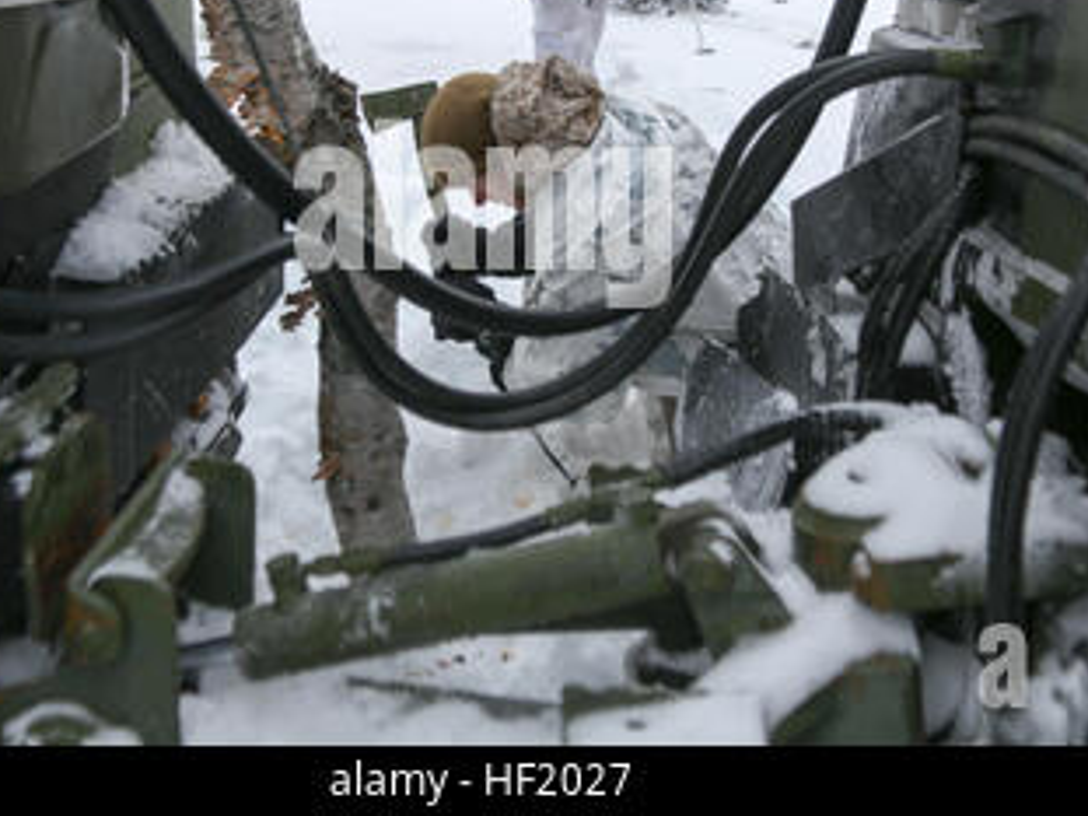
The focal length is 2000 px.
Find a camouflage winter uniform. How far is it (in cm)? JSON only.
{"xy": [627, 267], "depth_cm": 312.5}
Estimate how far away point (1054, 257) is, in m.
2.08
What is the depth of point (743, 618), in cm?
181.1
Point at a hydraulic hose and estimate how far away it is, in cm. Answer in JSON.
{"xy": [652, 320], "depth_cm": 216.7}
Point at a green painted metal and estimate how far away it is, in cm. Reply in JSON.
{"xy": [530, 593], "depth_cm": 186.4}
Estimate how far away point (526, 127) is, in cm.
315.8
